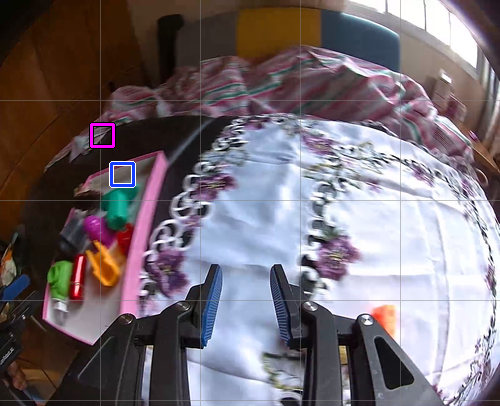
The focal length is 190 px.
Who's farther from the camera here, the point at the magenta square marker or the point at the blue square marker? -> The point at the magenta square marker.
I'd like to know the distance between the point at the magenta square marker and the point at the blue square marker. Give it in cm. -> About 39.2 cm.
